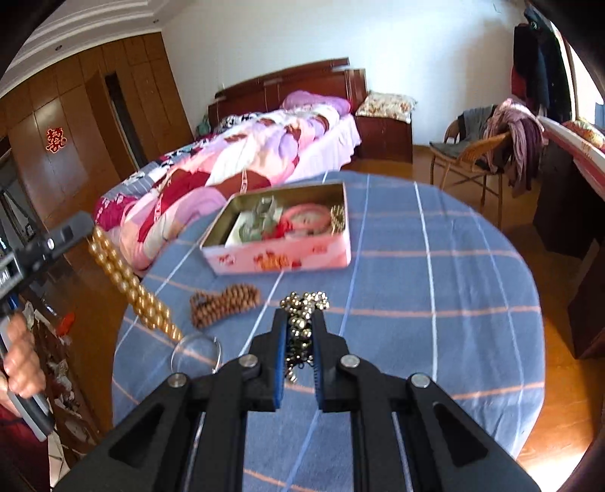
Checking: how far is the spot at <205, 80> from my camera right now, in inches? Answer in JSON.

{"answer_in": 93.2}

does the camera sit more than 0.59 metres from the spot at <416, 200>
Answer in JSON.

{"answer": false}

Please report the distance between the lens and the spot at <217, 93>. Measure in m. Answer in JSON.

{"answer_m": 2.367}

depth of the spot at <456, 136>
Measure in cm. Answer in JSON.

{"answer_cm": 104.9}

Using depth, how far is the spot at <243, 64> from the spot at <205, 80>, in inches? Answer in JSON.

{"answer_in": 27.9}

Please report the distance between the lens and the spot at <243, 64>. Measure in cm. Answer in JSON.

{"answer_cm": 206.1}

